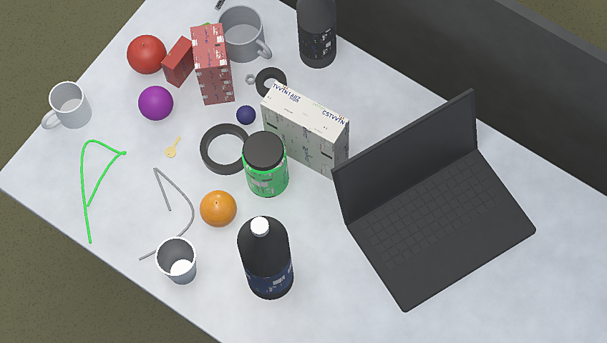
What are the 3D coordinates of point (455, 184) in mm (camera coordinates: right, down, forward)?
(296, 24, 2127)

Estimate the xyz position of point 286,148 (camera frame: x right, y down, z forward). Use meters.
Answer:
(-0.033, -0.045, 2.136)

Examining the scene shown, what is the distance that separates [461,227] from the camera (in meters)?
2.095

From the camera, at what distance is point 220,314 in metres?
2.060

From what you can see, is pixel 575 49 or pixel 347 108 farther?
pixel 347 108

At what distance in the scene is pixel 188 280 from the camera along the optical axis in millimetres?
2059

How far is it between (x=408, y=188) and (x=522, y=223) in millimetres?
228

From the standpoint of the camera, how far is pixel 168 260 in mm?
2066

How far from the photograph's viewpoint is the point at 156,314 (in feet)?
9.881

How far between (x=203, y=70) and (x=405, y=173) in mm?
430

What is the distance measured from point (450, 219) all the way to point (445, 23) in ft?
1.282

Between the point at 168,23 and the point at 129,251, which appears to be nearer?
the point at 129,251

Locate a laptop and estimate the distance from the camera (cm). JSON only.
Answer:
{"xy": [429, 204], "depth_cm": 211.3}

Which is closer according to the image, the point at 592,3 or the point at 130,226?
the point at 130,226

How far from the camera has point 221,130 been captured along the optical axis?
7.135ft

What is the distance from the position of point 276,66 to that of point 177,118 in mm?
231

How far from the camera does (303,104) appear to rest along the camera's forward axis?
2.000 meters

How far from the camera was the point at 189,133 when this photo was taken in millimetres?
2198
